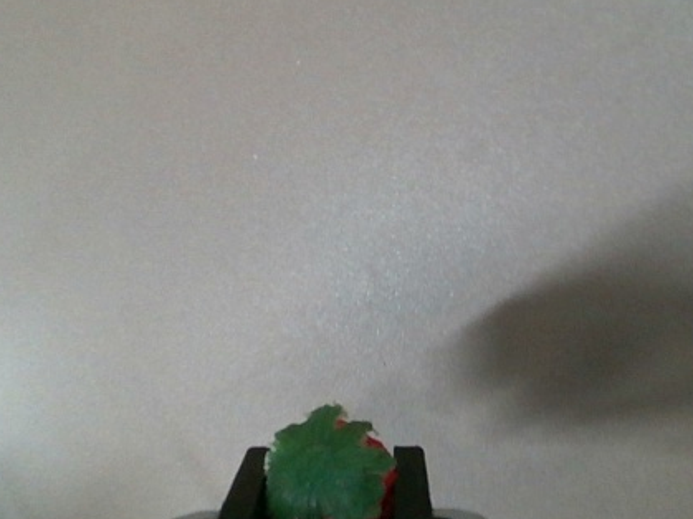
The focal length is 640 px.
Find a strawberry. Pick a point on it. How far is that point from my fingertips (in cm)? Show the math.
Where the fingertips would meet: pixel (335, 481), depth ≈ 16.4 cm
Strawberry: pixel (331, 473), depth ≈ 13.6 cm
Forward = object depth - fingertip depth = 13.6 - 16.4 = -2.8 cm
Right of the fingertips ≈ 0.1 cm
Down from the fingertips ≈ -1.2 cm
Total distance = √(forward² + right² + down²) = √((-2.8)² + 0.1² + (-1.2)²) = 3.0 cm
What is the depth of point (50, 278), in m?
0.28
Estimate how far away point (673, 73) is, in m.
0.14
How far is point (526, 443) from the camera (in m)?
0.19
